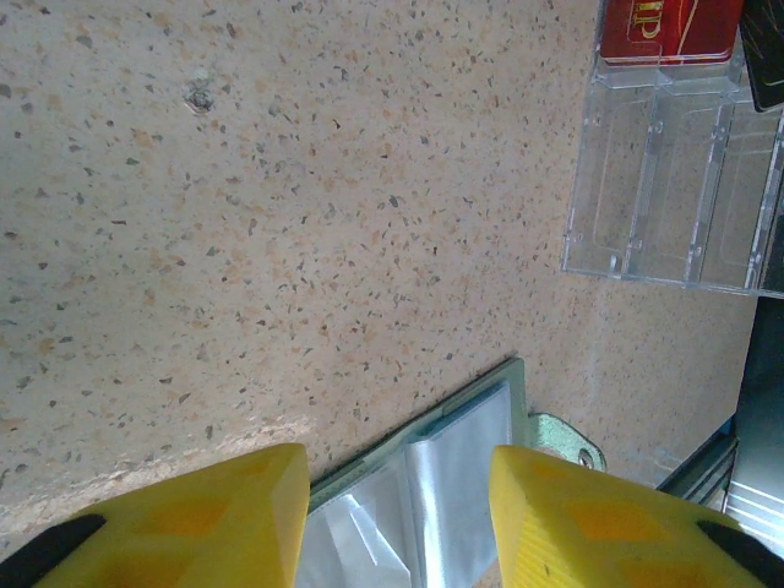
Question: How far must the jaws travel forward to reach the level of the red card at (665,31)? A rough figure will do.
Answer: The red card at (665,31): 19 centimeters.

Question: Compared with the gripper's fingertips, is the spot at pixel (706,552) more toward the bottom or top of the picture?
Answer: The spot at pixel (706,552) is closer to the bottom edge than the gripper's fingertips.

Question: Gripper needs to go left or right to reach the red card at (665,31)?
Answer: Right for the red card at (665,31).

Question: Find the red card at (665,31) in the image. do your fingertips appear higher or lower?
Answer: The fingertips are lower in the image.

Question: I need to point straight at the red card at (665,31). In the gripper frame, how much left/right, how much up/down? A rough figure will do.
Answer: It's 13 centimeters to the right and 8 centimeters up in the gripper's frame.

